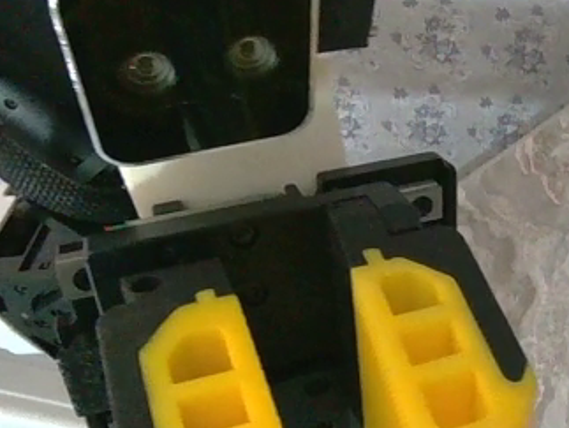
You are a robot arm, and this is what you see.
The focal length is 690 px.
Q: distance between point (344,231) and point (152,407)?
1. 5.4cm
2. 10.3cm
1
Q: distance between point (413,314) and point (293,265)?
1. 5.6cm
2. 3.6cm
2
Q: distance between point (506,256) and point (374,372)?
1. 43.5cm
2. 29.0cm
1
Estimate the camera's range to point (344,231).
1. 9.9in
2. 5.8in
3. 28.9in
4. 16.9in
2
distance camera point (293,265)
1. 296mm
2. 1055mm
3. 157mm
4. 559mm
3
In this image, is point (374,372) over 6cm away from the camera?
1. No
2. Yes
2
